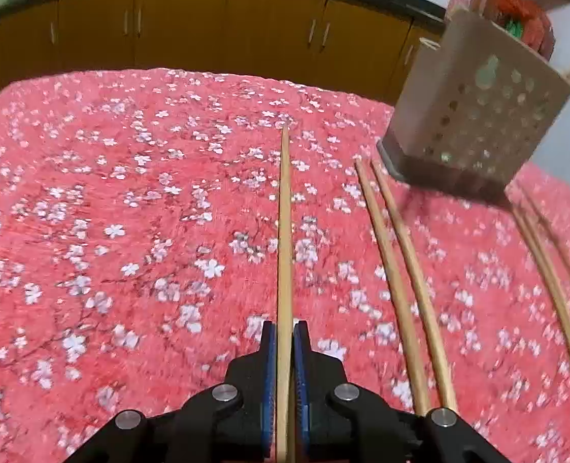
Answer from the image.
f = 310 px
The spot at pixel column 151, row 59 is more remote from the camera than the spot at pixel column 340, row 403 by 1030 millimeters.
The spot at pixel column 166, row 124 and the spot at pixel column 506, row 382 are 291 millimeters apart.
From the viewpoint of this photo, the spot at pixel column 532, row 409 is 115 millimeters away.
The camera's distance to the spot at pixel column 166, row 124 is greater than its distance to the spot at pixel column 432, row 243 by 36 millimeters.
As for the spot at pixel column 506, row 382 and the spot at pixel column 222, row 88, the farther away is the spot at pixel column 222, row 88.
